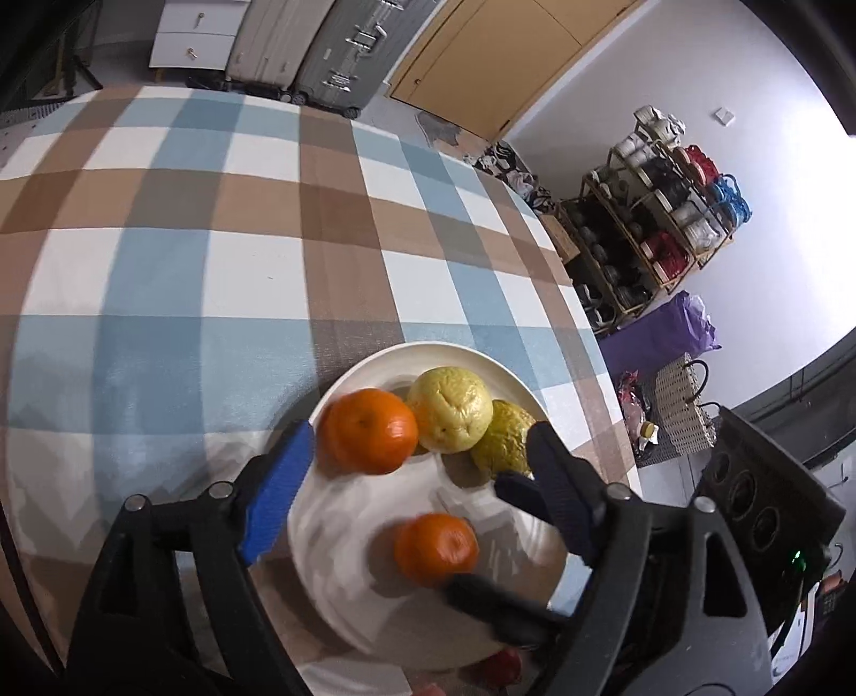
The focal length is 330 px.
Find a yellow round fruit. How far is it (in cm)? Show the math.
Location: (450, 402)
Endpoints: (437, 367), (465, 450)
Apparent size = √((465 − 437)² + (450 − 367)²) = 88 px
Actual size ≈ 4.4 cm
Distance = focal length × actual size ÷ apparent size = 330 × 4.4 ÷ 88 = 16.5 cm
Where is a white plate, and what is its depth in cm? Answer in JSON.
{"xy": [340, 518], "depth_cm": 14.1}
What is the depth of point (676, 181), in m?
0.96
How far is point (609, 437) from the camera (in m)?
0.32
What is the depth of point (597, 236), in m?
1.41
